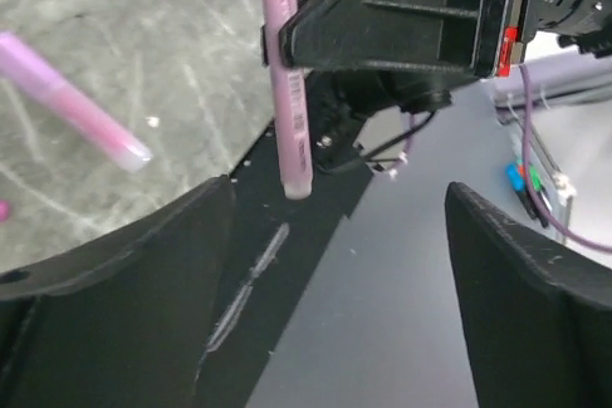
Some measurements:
**Hey, is the pale pink plastic pen at pixel (x=279, y=0) within 4 in of your fingertips right now? (yes/no)**
Yes.

**Along the viewing direction, how far away is the lilac-pink pen at pixel (x=5, y=53) (inches)? Number only.**
11.5

**Is the lilac-pink pen at pixel (x=5, y=53) to your left, gripper-wise? (yes/no)**
Yes.

